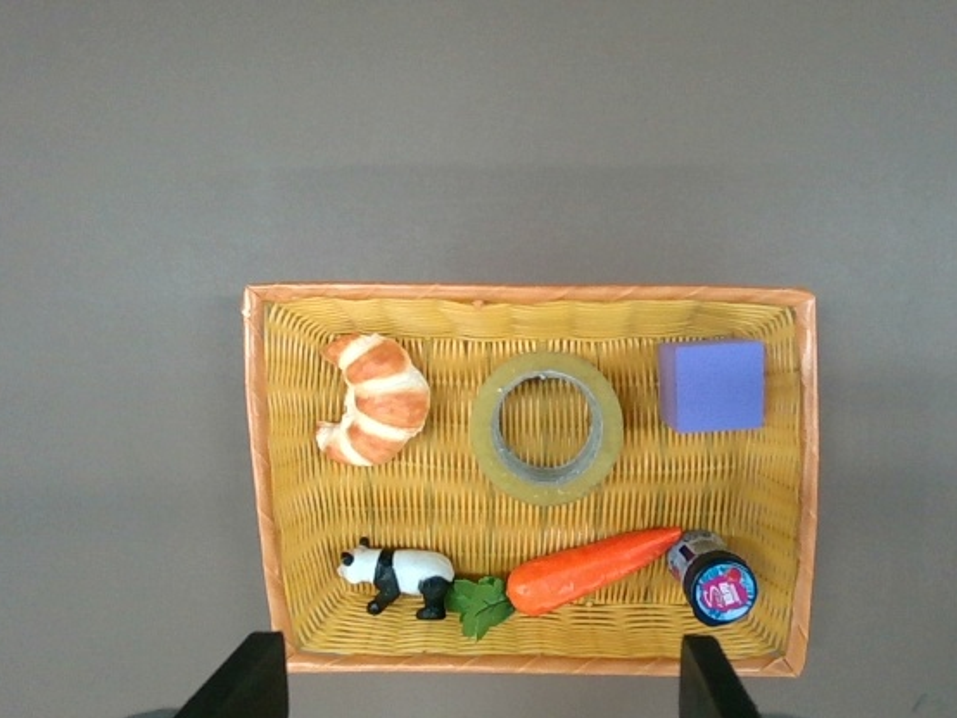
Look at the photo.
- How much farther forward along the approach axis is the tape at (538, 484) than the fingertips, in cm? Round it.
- 32 cm
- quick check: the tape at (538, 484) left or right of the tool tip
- right
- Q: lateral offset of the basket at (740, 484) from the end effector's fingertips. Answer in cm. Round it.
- right: 18 cm
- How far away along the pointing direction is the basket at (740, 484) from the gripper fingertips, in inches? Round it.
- 14 in
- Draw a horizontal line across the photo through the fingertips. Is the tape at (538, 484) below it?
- no
